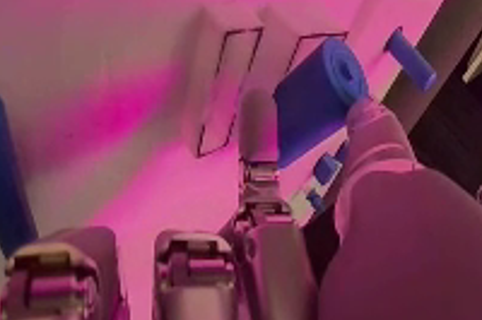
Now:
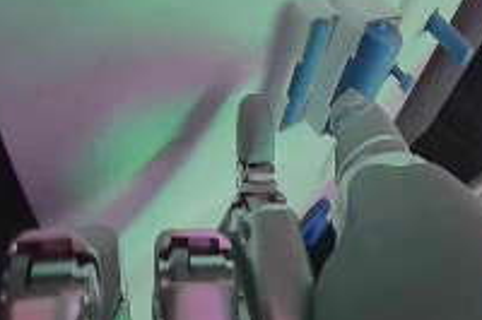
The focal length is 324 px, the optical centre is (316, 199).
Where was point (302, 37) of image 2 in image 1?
[215, 49]
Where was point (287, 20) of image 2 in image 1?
[200, 29]
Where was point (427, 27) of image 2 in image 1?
[388, 48]
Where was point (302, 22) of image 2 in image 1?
[215, 33]
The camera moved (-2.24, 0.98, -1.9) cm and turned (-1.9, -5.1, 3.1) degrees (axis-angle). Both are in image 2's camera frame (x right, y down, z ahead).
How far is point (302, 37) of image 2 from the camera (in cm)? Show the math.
Same point in image 1: (215, 49)
Lens distortion: too large to triangulate
Estimated depth ≈ 12.7 cm
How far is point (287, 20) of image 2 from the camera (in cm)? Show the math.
Same point in image 1: (200, 29)
Lens distortion: too large to triangulate
Estimated depth ≈ 12.9 cm
